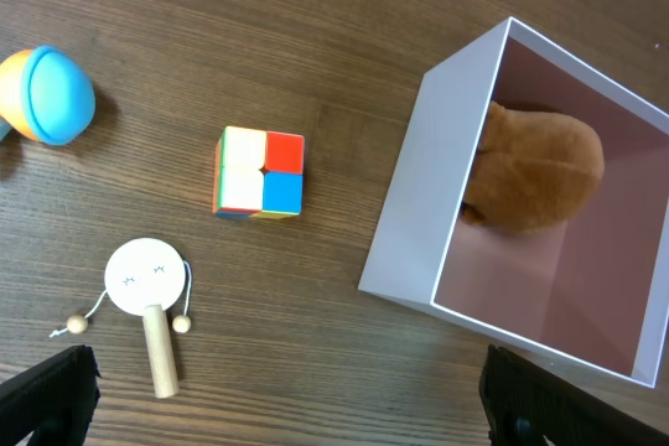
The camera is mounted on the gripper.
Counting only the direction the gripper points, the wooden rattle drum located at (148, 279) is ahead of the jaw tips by 14.8 centimetres.
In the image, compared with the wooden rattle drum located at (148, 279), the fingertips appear lower.
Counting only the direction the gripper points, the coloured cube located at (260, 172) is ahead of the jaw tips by 16.3 centimetres.
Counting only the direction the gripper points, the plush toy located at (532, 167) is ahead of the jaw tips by 19.4 centimetres.
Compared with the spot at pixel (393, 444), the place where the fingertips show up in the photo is higher.
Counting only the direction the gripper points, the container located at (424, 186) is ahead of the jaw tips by 19.1 centimetres.
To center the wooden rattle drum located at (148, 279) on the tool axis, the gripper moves 9.2 centimetres to the left and 7.5 centimetres down.
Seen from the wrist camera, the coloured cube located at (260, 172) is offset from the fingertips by 1.8 centimetres to the left.
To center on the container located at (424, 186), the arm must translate right.
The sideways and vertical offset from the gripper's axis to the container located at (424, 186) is 9.3 centimetres to the right and 2.7 centimetres down.
